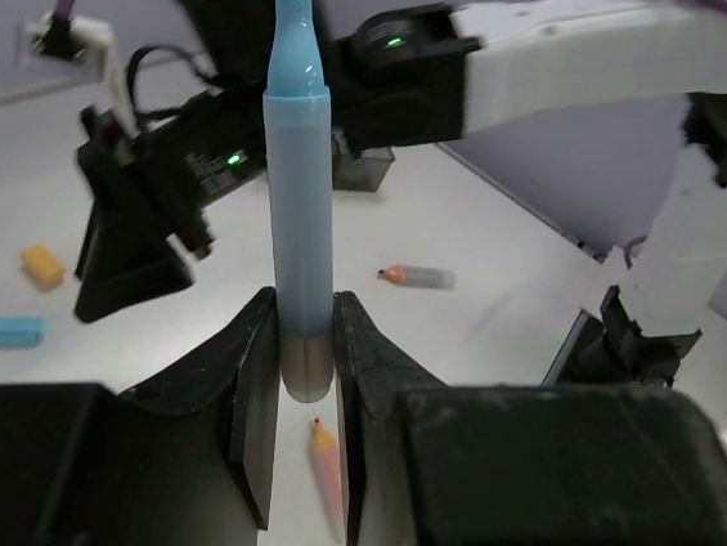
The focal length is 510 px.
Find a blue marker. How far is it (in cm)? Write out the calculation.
Position in the image: (296, 184)
Endpoints: (269, 183), (330, 182)
Span in the image = √((330 - 269)² + (183 - 182)²) = 61 px
True span ≈ 1.3 cm
Depth = focal length · true span / span in the image = 510 · 1.3 / 61 = 10.9 cm
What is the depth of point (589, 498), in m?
0.030
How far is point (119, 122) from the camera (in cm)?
27.0
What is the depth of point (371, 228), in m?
0.659
